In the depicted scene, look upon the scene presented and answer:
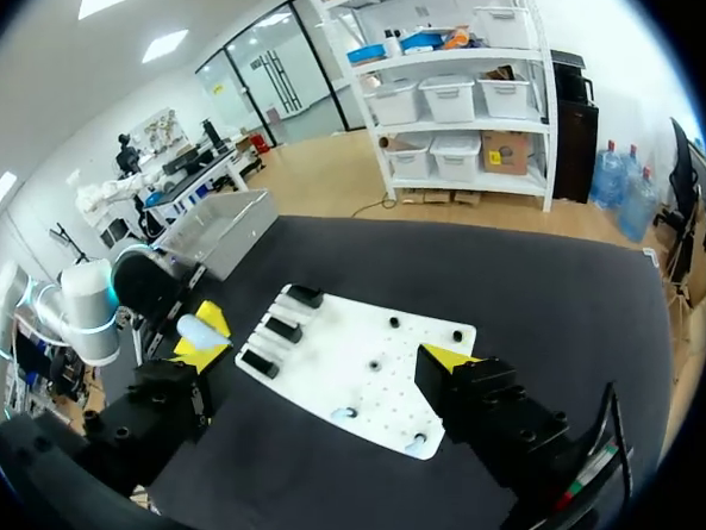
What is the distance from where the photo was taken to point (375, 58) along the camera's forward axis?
3.559 feet

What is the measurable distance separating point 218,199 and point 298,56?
11.298 ft

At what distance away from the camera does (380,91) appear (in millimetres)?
1232

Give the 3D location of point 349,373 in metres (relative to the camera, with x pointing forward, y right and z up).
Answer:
(0.275, -0.003, -0.126)

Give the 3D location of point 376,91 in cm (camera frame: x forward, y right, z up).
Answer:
(126.1, 16.6, 105.1)

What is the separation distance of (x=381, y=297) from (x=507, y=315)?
173 mm

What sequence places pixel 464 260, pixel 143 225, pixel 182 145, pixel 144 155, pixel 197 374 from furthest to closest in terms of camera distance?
1. pixel 182 145
2. pixel 144 155
3. pixel 143 225
4. pixel 464 260
5. pixel 197 374

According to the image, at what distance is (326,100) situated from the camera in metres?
3.163

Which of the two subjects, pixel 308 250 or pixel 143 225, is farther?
pixel 143 225

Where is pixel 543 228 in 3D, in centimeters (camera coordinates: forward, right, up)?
(120.3, 117.1, 21.4)

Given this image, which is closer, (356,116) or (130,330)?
(130,330)

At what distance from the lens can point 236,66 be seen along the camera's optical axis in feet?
9.771

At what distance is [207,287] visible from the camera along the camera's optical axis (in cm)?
49.5

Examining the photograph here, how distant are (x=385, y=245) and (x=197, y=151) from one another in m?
2.233

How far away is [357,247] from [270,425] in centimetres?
31.0

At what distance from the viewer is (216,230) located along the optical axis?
69.0cm

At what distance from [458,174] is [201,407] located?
1.655 meters

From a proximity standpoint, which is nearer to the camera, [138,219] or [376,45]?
[376,45]

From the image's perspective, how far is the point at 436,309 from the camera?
1.001ft

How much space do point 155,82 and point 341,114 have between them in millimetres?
3611

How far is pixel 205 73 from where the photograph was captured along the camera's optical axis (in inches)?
126.13

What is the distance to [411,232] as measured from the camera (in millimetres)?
415

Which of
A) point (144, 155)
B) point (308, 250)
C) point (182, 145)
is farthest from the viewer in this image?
point (182, 145)
